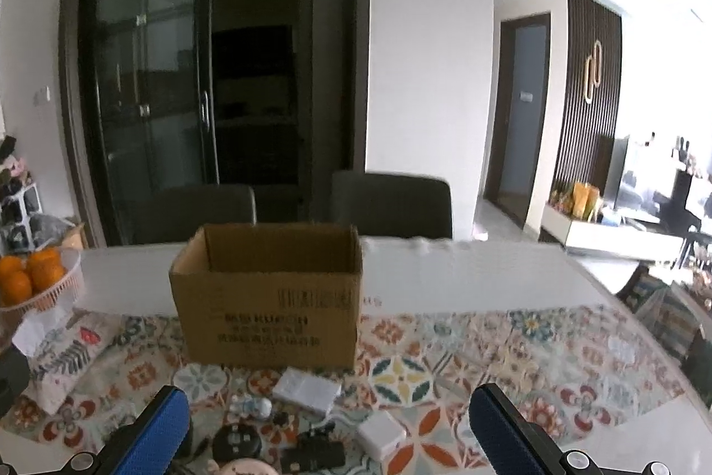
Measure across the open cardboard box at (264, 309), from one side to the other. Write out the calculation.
Real span ≈ 21.2 cm
Opposite edges: (263, 369), (267, 224)
Apparent span = √((267 - 263)² + (369 - 224)²) = 145 px
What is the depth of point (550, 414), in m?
0.377
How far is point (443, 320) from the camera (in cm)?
55.8
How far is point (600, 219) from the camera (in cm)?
210.6
